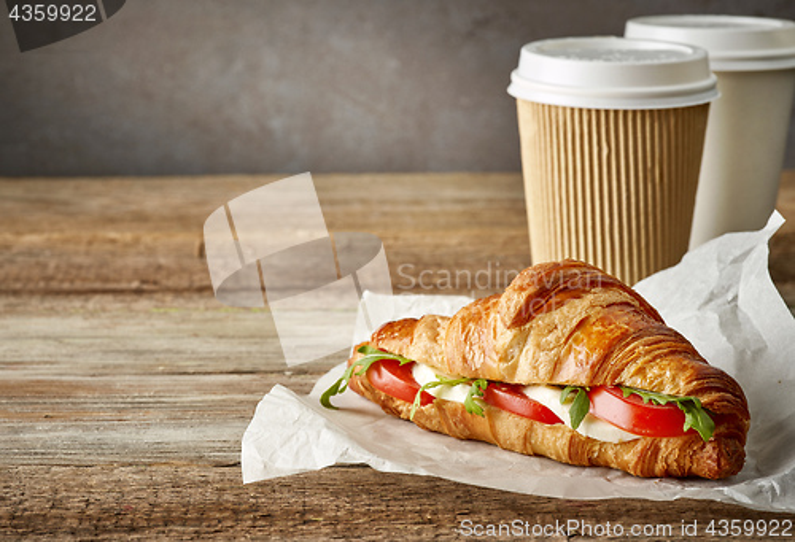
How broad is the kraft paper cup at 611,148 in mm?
Close to 86 millimeters.
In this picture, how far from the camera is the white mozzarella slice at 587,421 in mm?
Roughly 510 millimeters from the viewpoint.
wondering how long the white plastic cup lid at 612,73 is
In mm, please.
I'd say 95 millimeters.
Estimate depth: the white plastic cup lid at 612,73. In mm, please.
I'd say 659 millimeters.
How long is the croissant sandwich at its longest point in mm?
That's around 145 millimeters.
